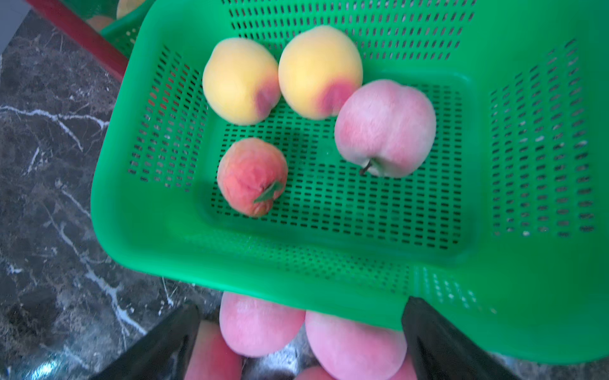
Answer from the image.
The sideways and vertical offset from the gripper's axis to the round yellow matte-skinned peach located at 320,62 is 1.3 cm to the right and 9.7 cm up.
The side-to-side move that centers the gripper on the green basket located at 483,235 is 16.6 cm to the right.
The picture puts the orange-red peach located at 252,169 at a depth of 18.5 cm.
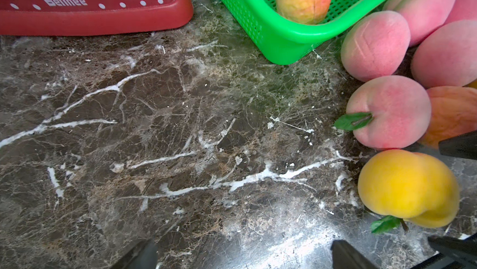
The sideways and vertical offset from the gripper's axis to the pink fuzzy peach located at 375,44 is 15.9 cm to the right and 8.9 cm up.
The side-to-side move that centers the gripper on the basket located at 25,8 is 25.4 cm to the left.
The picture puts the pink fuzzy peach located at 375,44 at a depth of 21.8 cm.
